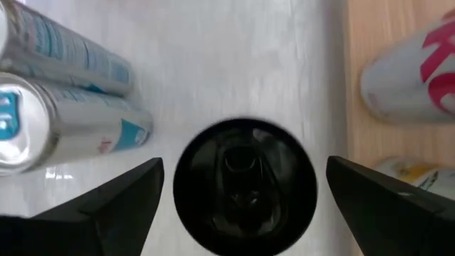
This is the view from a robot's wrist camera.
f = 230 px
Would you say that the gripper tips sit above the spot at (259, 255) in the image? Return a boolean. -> True
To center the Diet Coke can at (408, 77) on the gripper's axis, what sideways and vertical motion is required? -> Right by 9.6 cm, up by 3.6 cm
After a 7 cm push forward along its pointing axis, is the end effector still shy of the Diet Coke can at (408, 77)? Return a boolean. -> False
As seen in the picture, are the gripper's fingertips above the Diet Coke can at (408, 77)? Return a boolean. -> False
